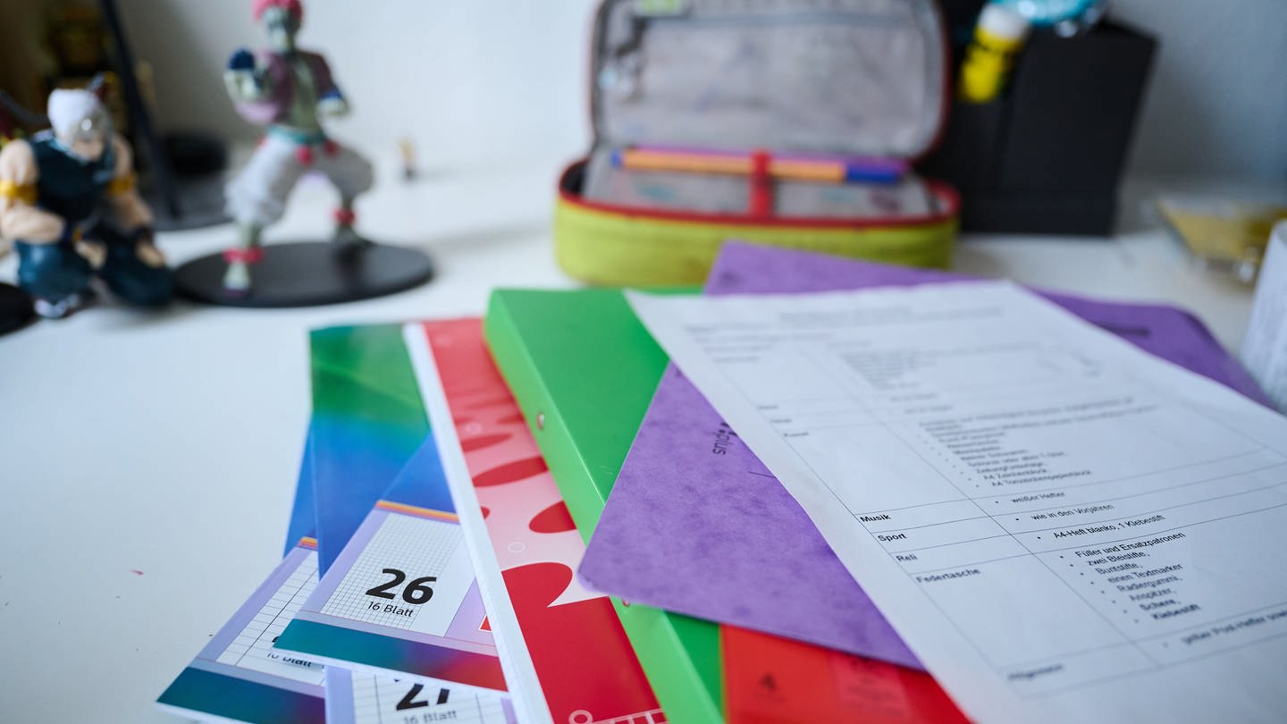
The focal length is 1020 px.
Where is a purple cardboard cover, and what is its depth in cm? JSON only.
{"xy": [744, 510], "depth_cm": 35.9}
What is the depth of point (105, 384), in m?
0.49
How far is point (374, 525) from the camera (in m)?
0.39
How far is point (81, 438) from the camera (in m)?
0.45
